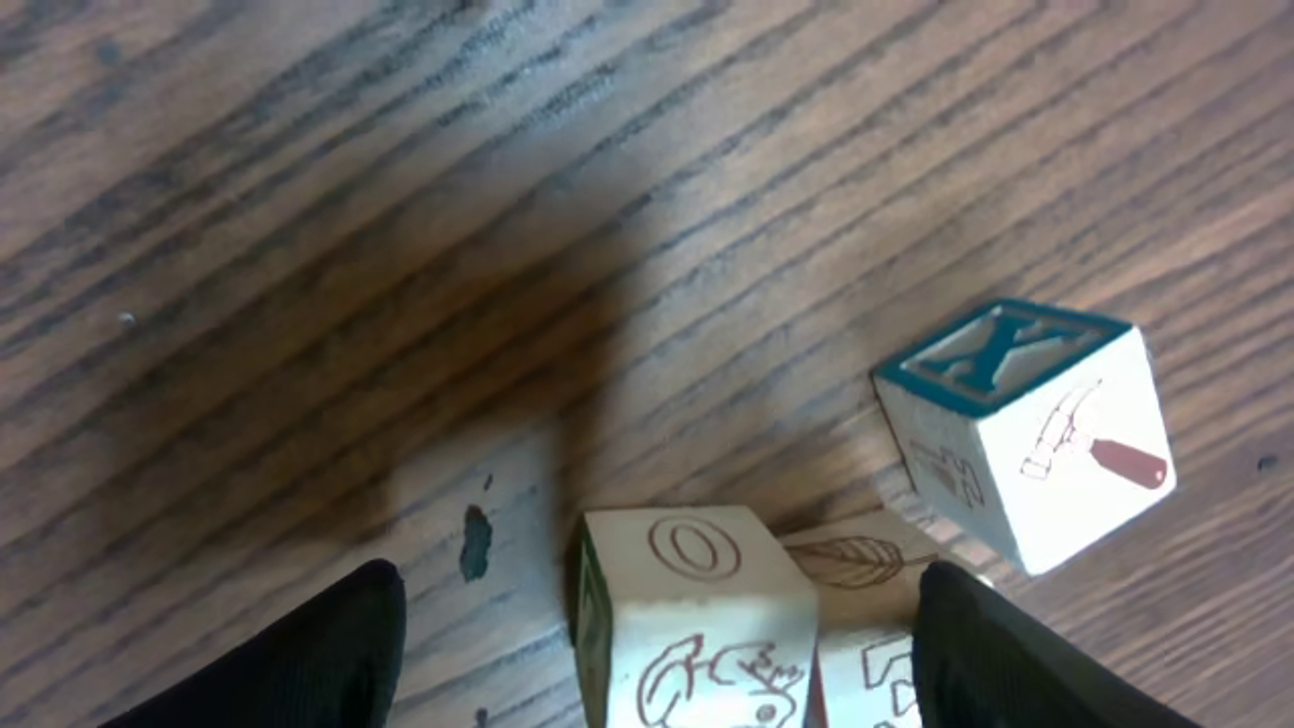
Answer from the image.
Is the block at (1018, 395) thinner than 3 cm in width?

no

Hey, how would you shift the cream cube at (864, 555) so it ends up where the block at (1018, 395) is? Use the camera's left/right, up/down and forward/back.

right 1.6 cm, then up 2.8 cm, then back 1.9 cm

